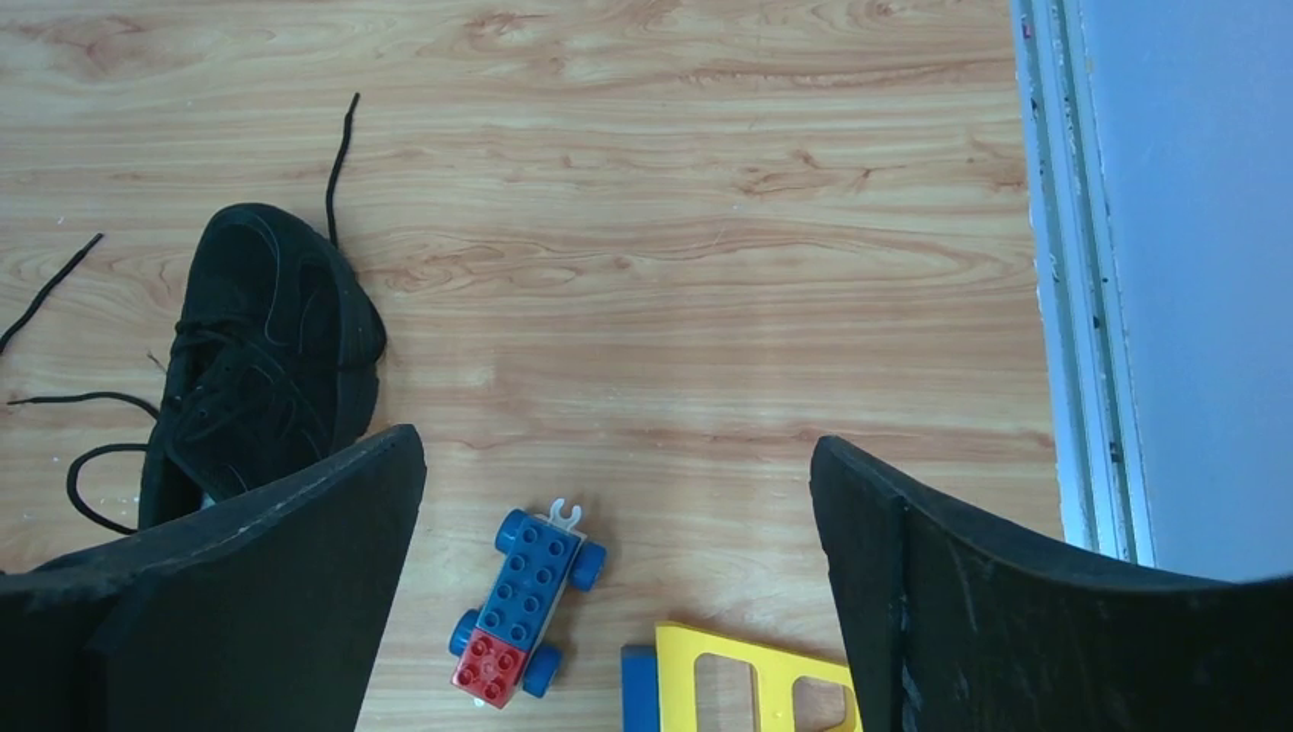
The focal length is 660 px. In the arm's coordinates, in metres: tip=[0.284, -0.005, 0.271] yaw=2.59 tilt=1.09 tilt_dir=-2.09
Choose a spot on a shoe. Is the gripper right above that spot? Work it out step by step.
Shoe: at (281, 334)
Where the gripper would land: (663, 480)
Offset right in the image ≈ -0.213 m
Offset up in the image ≈ 0.080 m
Image right, in the arm's axes = (cos(yaw), sin(yaw)) = (cos(2.59), sin(2.59)) = (-0.852, 0.524)
Image up, in the arm's axes = (-sin(yaw), cos(yaw)) = (-0.524, -0.852)
Move = offset right × image right + offset up × image up = -0.213 × (-0.852, 0.524) + 0.080 × (-0.524, -0.852) = (0.140, -0.180) m
New position = tip + move = (0.284, -0.005) + (0.140, -0.180) = (0.424, -0.185) m
Distance to move = √(0.140² + (-0.180)²) = 0.228 m
Lined up (within 0.02 m)? 0.228 ≥ 0.02, so no
